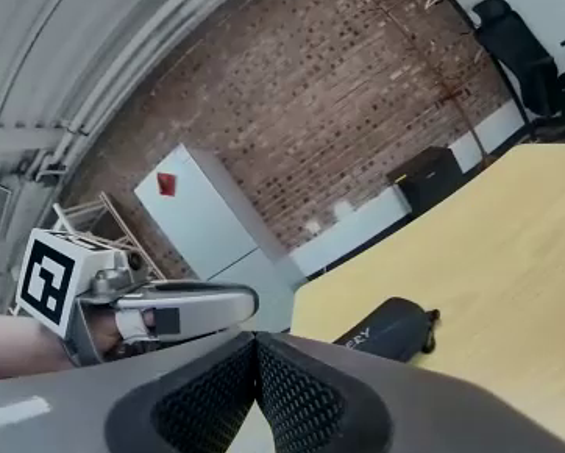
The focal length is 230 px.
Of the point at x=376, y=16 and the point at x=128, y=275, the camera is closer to the point at x=128, y=275.
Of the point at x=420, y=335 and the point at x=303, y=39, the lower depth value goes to the point at x=420, y=335.
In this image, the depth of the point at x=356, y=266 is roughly 45.1 centimetres.
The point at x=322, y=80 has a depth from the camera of 166.4 centimetres.
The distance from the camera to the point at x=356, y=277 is 42.1 centimetres.
